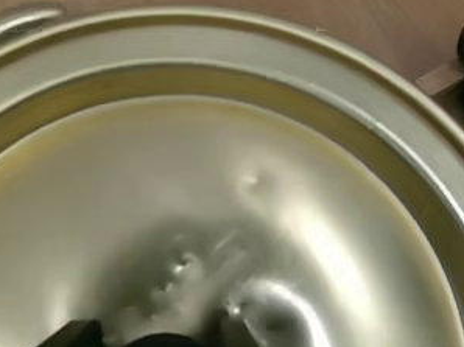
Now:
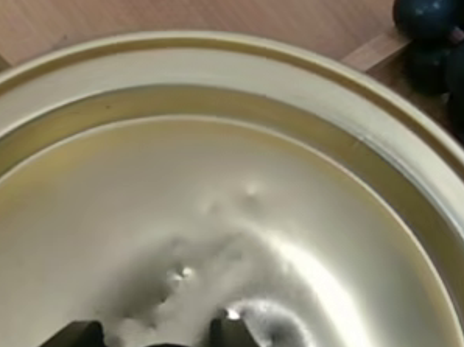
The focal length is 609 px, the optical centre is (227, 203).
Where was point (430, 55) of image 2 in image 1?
out of view
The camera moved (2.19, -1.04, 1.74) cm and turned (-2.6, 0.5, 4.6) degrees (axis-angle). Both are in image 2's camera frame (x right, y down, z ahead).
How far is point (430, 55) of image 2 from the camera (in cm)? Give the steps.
Match in image 1: out of view, so can't triangulate
Depth by eye ≈ 20.2 cm
